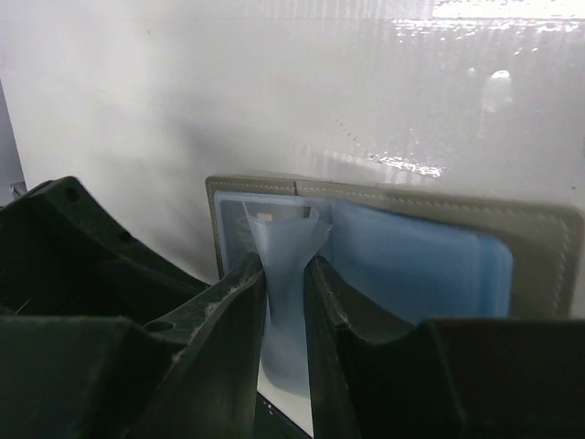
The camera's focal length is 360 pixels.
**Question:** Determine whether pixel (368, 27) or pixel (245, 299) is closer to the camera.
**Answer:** Pixel (245, 299).

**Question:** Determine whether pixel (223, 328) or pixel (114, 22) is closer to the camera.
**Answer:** Pixel (223, 328).

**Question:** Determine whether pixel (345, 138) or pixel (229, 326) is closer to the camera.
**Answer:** Pixel (229, 326).

